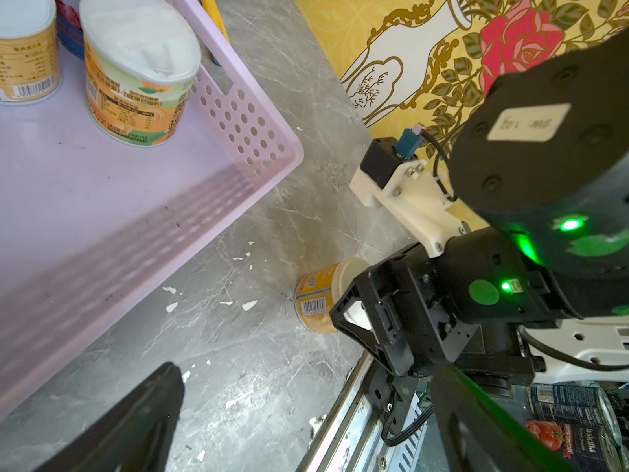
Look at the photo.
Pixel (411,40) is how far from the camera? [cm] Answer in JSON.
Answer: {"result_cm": 49.0}
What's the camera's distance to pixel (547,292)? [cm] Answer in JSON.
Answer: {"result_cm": 13.3}
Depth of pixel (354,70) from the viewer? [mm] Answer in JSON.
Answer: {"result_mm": 566}
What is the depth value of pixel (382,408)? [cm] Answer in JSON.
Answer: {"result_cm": 31.6}
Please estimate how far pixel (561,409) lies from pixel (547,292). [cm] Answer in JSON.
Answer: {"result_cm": 59.7}
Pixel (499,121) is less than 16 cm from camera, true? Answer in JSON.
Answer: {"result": true}
